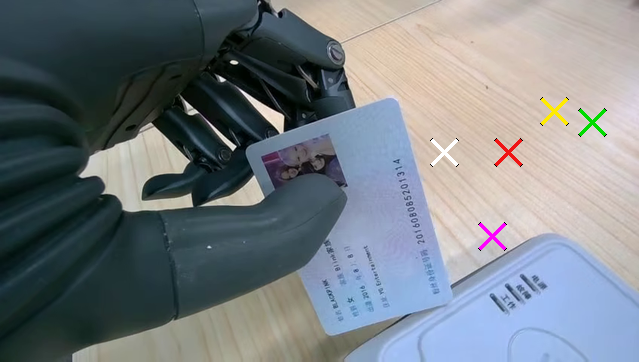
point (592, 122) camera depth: 18.0 cm.
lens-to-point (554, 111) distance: 19.0 cm.
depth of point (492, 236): 15.4 cm.
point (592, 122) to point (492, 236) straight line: 9.6 cm.
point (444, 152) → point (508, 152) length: 3.3 cm.
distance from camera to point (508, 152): 18.0 cm.
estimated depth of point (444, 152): 18.9 cm.
